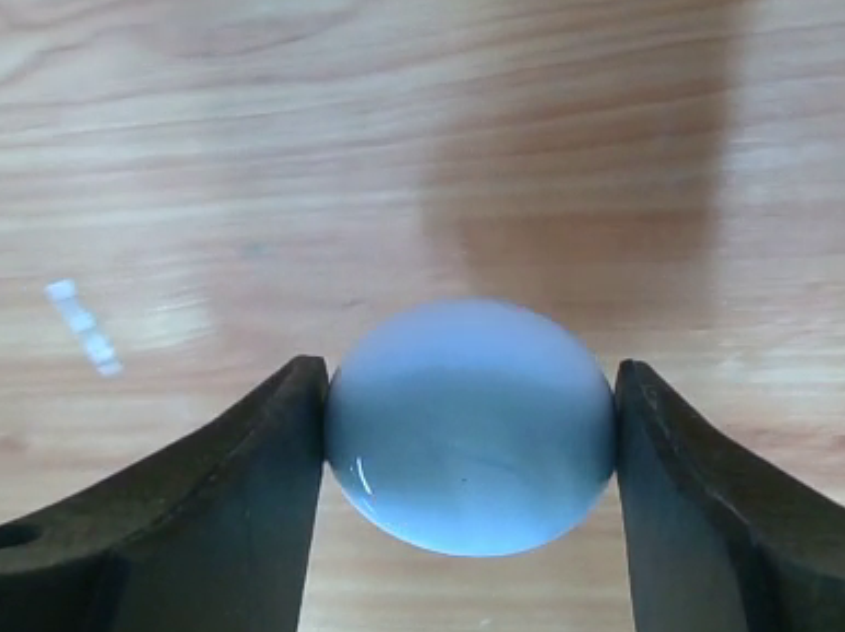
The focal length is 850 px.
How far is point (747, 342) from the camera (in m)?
0.182
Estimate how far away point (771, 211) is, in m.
0.168
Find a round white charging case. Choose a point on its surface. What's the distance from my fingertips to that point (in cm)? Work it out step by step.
Where the fingertips would meet: pixel (473, 384), depth: about 14.9 cm
Round white charging case: pixel (469, 425), depth: about 12.4 cm
Ahead = object depth - fingertip depth = 12.4 - 14.9 = -2.5 cm
Right of the fingertips: about 0.1 cm
Down from the fingertips: about 0.3 cm
Straight-line distance = sqrt(ahead^2 + right^2 + down^2) = sqrt((-2.5)^2 + 0.1^2 + 0.3^2) = 2.5 cm
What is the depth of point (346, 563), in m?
0.226
